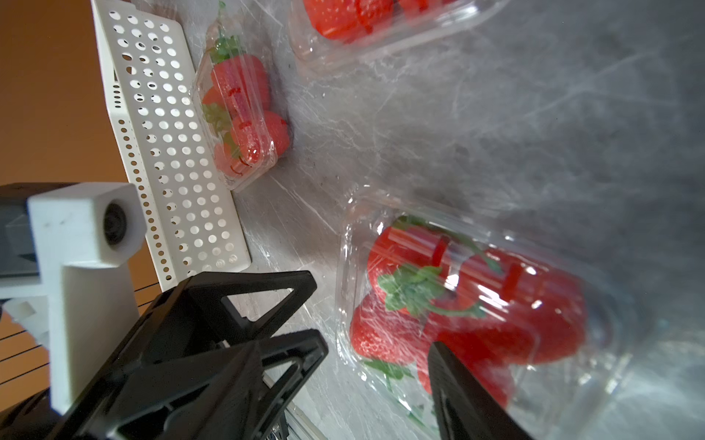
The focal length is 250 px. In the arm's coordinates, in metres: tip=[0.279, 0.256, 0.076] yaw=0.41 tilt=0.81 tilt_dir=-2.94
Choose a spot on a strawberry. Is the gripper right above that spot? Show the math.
Strawberry: pixel (385, 332)
Going straight down, the gripper lands at: (396, 313)
Error right in the picture ~ -0.004 m
Error up in the picture ~ -0.012 m
Picture right, in the arm's axes = (cos(yaw), sin(yaw)) = (cos(0.41), sin(0.41)) = (0.917, 0.399)
Picture up, in the arm's axes = (-sin(yaw), cos(yaw)) = (-0.399, 0.917)
Move = error right * picture right + error up * picture up = -0.004 * (0.917, 0.399) + (-0.012) * (-0.399, 0.917) = (0.001, -0.013) m
New position = tip + move = (0.279, 0.256) + (0.001, -0.013) = (0.280, 0.243) m
Length of the move = sqrt(0.001**2 + (-0.013)**2) = 0.013 m
Lined up (within 0.02 m)? 0.013 < 0.02, so yes
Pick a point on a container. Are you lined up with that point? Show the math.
Container: pixel (441, 278)
Going straight down, the gripper lands at: (396, 313)
Error right in the picture ~ 0.018 m
Error up in the picture ~ 0.024 m
Picture right, in the arm's axes = (cos(yaw), sin(yaw)) = (cos(0.41), sin(0.41)) = (0.917, 0.399)
Picture up, in the arm's axes = (-sin(yaw), cos(yaw)) = (-0.399, 0.917)
Move = error right * picture right + error up * picture up = 0.018 * (0.917, 0.399) + 0.024 * (-0.399, 0.917) = (0.007, 0.029) m
New position = tip + move = (0.279, 0.256) + (0.007, 0.029) = (0.286, 0.285) m
Length of the move = sqrt(0.007**2 + 0.029**2) = 0.030 m
Lined up (within 0.02 m)? 0.030 >= 0.02, so no
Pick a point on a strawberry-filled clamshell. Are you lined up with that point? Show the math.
Strawberry-filled clamshell: pixel (241, 112)
Going straight down, the gripper lands at: (396, 313)
Error right in the picture ~ -0.131 m
Error up in the picture ~ 0.087 m
Picture right, in the arm's axes = (cos(yaw), sin(yaw)) = (cos(0.41), sin(0.41)) = (0.917, 0.399)
Picture up, in the arm's axes = (-sin(yaw), cos(yaw)) = (-0.399, 0.917)
Move = error right * picture right + error up * picture up = -0.131 * (0.917, 0.399) + 0.087 * (-0.399, 0.917) = (-0.155, 0.028) m
New position = tip + move = (0.279, 0.256) + (-0.155, 0.028) = (0.124, 0.284) m
Length of the move = sqrt((-0.155)**2 + 0.028**2) = 0.158 m
Lined up (within 0.02 m)? 0.158 >= 0.02, so no
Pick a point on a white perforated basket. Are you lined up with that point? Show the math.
White perforated basket: pixel (194, 231)
Going straight down, the gripper lands at: (396, 313)
Error right in the picture ~ -0.256 m
Error up in the picture ~ -0.028 m, after correcting for the viewing angle (in raw pixels, the point is above the landing spot)
Picture right, in the arm's axes = (cos(yaw), sin(yaw)) = (cos(0.41), sin(0.41)) = (0.917, 0.399)
Picture up, in the arm's axes = (-sin(yaw), cos(yaw)) = (-0.399, 0.917)
Move = error right * picture right + error up * picture up = -0.256 * (0.917, 0.399) + (-0.028) * (-0.399, 0.917) = (-0.224, -0.128) m
New position = tip + move = (0.279, 0.256) + (-0.224, -0.128) = (0.055, 0.128) m
Length of the move = sqrt((-0.224)**2 + (-0.128)**2) = 0.258 m
Lined up (within 0.02 m)? 0.258 >= 0.02, so no
